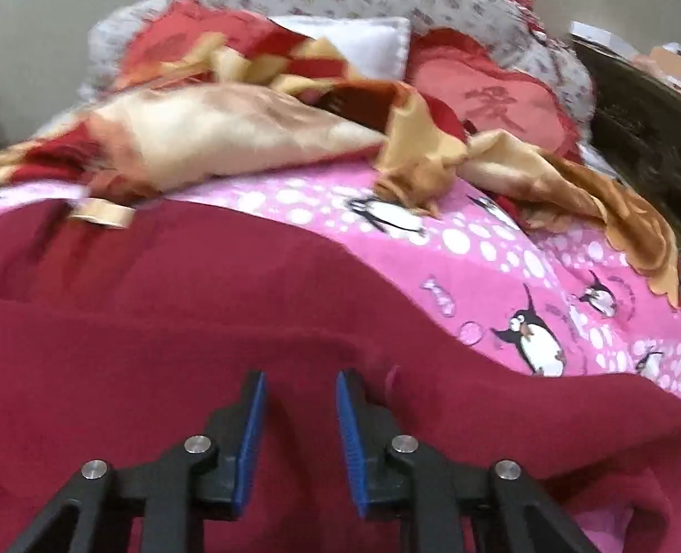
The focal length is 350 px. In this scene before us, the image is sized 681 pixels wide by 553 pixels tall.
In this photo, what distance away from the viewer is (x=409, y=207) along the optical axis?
22.6cm

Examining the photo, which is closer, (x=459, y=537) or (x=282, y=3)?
(x=459, y=537)

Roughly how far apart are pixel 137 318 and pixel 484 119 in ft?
2.09

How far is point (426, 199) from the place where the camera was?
0.23 meters

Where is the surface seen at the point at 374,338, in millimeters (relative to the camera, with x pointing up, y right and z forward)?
(-28, 16, 151)

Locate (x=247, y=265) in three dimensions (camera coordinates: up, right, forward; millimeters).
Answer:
(6, -44, 161)

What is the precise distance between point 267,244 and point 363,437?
11.5cm

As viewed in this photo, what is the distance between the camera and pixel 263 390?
108mm

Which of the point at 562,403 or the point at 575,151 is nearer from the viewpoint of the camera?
the point at 562,403

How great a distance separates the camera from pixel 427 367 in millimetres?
149

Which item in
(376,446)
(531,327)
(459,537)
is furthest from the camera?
(531,327)

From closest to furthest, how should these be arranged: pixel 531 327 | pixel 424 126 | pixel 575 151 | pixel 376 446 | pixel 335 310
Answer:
pixel 376 446
pixel 335 310
pixel 531 327
pixel 424 126
pixel 575 151

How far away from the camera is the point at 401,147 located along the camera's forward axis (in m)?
0.25

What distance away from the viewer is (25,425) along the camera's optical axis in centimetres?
9.8

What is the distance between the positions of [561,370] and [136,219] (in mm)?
275

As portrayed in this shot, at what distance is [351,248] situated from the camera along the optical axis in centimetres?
19.1

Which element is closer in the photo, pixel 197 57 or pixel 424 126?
pixel 424 126

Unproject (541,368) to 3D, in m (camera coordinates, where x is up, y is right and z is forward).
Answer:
(-0.051, 0.117, 0.169)

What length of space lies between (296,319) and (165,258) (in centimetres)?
7.8

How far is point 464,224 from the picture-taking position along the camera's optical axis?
223 millimetres

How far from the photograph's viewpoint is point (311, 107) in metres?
0.26

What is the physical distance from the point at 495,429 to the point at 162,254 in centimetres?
18.1

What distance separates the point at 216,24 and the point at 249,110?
0.41 meters
